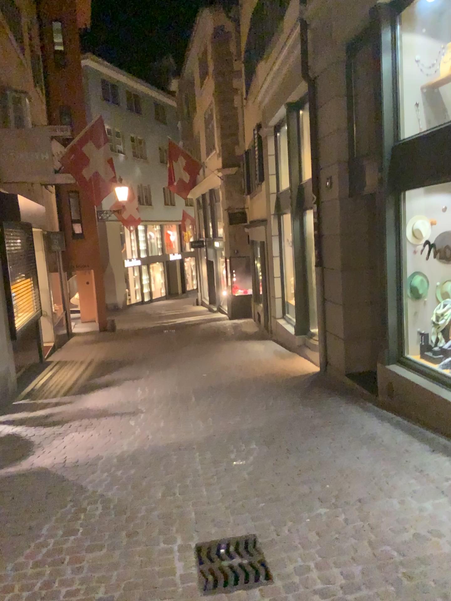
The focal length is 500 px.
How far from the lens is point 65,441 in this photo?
4945 millimetres

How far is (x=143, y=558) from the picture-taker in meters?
2.83

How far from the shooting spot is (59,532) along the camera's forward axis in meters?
3.17

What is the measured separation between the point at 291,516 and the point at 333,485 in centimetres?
53

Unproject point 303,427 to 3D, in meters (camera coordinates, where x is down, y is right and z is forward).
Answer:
(1.30, 0.76, 4.86)

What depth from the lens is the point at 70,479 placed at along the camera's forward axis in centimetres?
403

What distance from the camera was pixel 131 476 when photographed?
401cm

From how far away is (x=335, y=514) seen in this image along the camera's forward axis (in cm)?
317

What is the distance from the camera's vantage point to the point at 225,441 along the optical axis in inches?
185

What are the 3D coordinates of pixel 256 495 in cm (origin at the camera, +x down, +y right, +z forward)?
(143, 22, 354)

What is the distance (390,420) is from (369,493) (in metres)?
1.59

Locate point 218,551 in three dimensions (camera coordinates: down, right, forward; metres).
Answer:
(1.48, -0.03, 2.88)

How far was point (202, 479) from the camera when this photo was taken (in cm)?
389

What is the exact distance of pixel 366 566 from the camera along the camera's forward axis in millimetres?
2607
